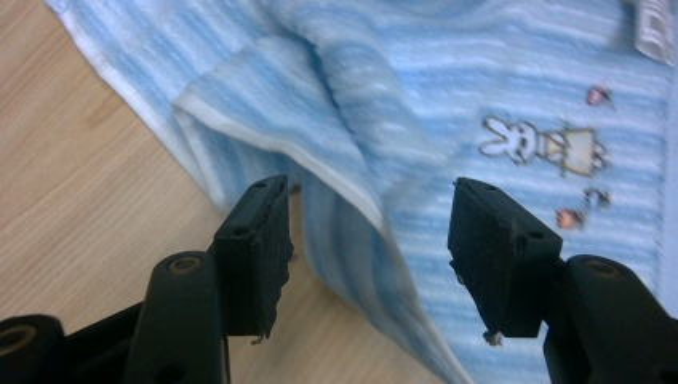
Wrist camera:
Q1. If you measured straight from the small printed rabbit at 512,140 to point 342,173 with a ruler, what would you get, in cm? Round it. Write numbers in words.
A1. Eleven centimetres.

